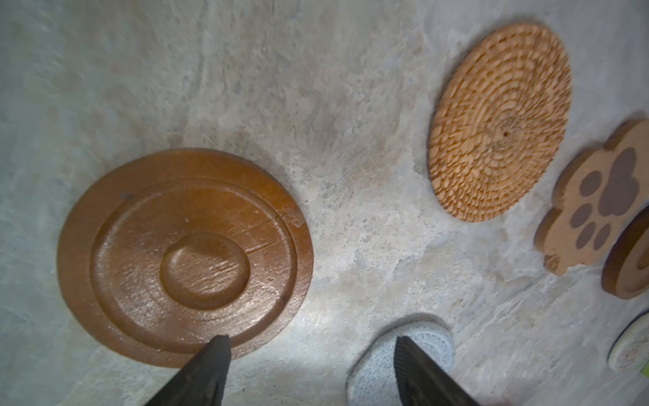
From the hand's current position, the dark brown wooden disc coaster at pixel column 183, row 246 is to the left.
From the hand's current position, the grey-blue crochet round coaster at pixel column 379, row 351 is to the right.
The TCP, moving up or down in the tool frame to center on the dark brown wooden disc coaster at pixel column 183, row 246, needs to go 2.6 cm up.
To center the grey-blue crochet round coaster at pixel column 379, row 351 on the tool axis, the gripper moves 5.2 cm right and 7.6 cm down.
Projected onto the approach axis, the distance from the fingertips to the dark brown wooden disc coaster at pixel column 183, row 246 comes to 3.1 cm.
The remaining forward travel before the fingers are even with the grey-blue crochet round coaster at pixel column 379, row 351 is 4.9 cm.
